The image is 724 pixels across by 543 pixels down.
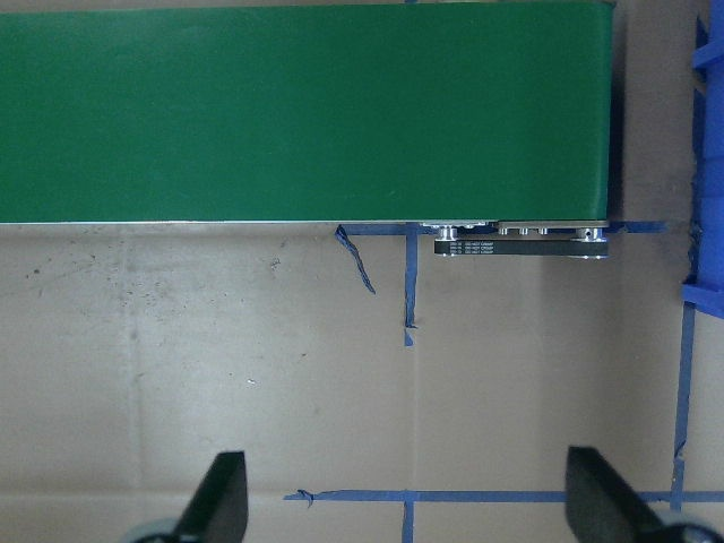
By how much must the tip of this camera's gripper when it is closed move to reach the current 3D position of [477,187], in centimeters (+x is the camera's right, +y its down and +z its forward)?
(7.0, -11.8, 21.7)

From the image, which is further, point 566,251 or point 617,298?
point 617,298

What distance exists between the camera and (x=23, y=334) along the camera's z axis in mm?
470

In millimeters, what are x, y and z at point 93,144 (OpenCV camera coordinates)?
(-197, -93, 383)

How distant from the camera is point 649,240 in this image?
1.462ft

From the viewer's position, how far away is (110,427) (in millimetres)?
476

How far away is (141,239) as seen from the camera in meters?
0.458

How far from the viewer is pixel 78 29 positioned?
1.230 ft

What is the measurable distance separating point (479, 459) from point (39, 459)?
402 millimetres

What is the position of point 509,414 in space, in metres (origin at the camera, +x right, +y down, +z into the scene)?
(0.128, 0.126, 0.464)

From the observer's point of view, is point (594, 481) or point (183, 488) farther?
point (183, 488)

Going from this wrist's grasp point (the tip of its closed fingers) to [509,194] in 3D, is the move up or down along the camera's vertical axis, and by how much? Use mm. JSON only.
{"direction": "up", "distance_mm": 113}

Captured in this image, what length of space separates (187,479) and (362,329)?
212 millimetres

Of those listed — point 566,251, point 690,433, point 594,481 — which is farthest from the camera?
point 690,433

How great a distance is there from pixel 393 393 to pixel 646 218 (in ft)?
0.861

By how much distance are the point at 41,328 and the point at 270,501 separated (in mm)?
258

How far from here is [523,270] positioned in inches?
17.77

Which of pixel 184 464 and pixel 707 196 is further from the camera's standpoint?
pixel 184 464

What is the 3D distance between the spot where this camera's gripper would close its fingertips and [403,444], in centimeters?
32.5

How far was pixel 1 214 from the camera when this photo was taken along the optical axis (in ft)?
1.276

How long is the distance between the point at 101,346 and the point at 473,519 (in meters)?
0.368

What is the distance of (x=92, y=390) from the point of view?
473mm

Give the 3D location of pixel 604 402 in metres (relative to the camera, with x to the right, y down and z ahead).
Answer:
(0.211, 0.115, 0.461)

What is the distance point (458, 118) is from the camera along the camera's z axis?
0.374m

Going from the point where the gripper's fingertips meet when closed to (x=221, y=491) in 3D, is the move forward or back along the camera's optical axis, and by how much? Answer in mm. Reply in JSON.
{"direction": "back", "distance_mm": 37}

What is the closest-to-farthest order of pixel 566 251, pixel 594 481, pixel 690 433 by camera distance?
1. pixel 594 481
2. pixel 566 251
3. pixel 690 433

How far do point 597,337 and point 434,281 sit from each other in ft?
0.490
